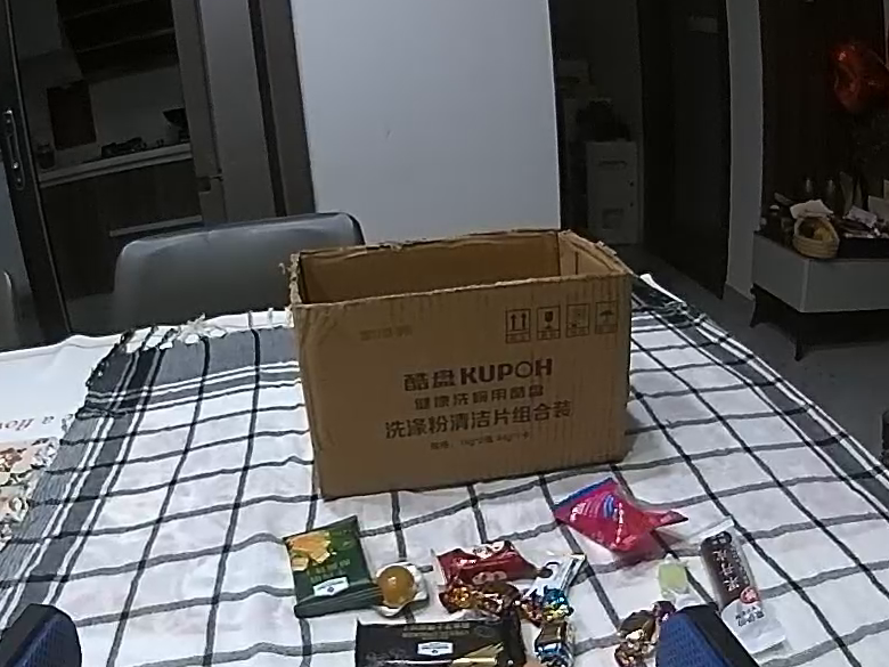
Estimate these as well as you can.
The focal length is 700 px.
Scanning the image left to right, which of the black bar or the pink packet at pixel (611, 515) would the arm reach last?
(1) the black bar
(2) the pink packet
(2)
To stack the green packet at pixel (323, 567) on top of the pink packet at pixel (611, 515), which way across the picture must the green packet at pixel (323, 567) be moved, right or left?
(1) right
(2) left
(1)
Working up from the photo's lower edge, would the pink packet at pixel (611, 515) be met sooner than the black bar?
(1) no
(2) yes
(1)
